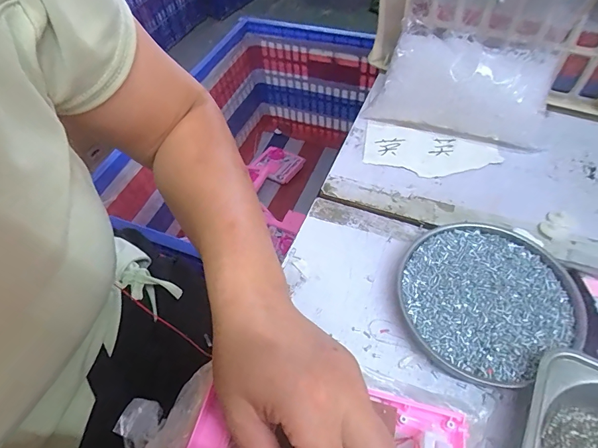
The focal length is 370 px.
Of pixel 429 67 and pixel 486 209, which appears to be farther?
pixel 429 67

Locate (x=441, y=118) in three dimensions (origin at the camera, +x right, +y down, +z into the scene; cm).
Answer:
(16.1, -12.0, 41.9)

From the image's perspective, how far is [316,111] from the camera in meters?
1.308

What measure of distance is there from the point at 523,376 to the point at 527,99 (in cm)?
27.7

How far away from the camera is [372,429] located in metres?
0.185

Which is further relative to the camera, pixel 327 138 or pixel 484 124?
pixel 327 138

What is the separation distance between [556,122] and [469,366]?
1.051ft

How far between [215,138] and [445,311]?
0.807ft

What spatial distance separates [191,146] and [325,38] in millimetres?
941

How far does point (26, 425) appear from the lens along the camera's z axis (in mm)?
254

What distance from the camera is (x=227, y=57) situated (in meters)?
1.278

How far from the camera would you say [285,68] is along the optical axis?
1226mm

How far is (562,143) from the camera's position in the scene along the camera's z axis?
413 mm

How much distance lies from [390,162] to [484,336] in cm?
20.2

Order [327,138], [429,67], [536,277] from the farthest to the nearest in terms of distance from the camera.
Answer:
[327,138]
[429,67]
[536,277]

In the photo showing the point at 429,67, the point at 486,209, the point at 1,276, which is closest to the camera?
the point at 1,276

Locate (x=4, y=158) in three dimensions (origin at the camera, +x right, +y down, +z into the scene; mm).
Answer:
(-142, -32, 179)

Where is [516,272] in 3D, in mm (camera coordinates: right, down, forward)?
(184, 41, 315)

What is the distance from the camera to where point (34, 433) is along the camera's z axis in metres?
0.259

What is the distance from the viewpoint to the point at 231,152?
331mm

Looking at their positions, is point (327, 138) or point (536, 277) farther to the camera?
point (327, 138)

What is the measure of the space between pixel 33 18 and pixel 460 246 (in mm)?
337

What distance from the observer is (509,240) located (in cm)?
32.6
